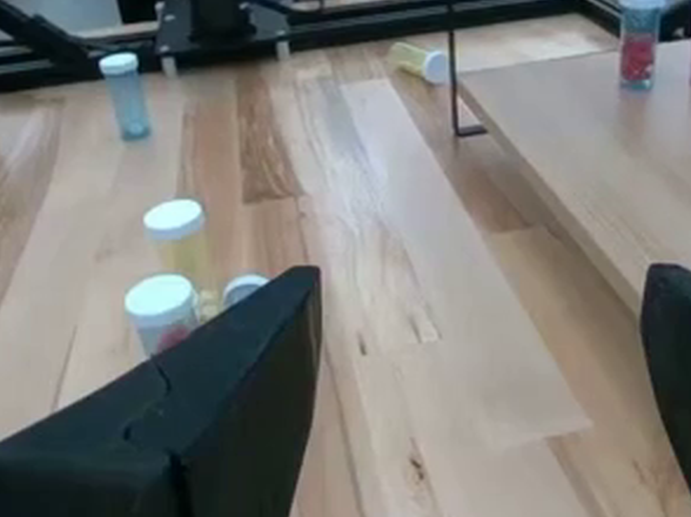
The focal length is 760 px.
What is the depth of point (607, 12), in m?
0.744
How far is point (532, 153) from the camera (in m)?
0.420
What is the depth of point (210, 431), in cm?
6.4
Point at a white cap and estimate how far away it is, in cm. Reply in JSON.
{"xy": [175, 219], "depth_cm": 34.9}
